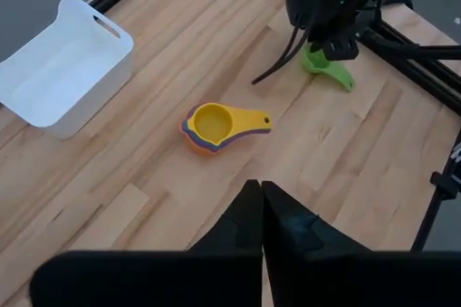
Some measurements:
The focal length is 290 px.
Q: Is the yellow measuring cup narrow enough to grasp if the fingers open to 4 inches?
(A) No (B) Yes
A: (B) Yes
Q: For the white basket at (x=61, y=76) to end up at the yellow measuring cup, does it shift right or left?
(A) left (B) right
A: (B) right
